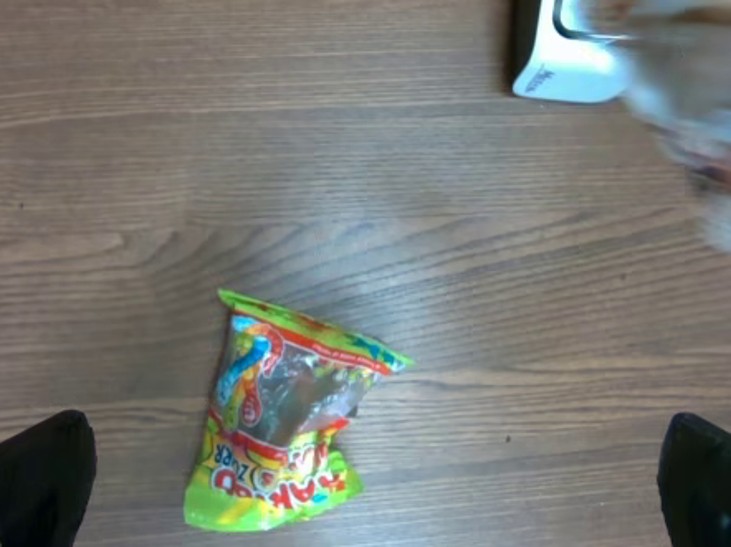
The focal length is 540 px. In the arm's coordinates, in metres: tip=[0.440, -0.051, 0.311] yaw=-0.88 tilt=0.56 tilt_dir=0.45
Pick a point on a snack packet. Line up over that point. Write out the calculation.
Snack packet: at (303, 367)
Spot straight below the gripper: (308, 333)
Offset right in the image ≈ -0.003 m
Offset up in the image ≈ -0.022 m
Image right, in the arm's axes = (cos(yaw), sin(yaw)) = (cos(-0.88), sin(-0.88)) = (0.637, -0.771)
Image up, in the arm's axes = (-sin(yaw), cos(yaw)) = (0.771, 0.637)
Move = offset right × image right + offset up × image up = -0.003 × (0.637, -0.771) + (-0.022) × (0.771, 0.637) = (-0.019, -0.012) m
Target = tip + move = (0.440, -0.051) + (-0.019, -0.012) = (0.421, -0.063) m
Distance to move = √((-0.019)² + (-0.012)²) = 0.022 m
Lined up before moving (within 0.02 m)? 0.022 ≥ 0.02, so no
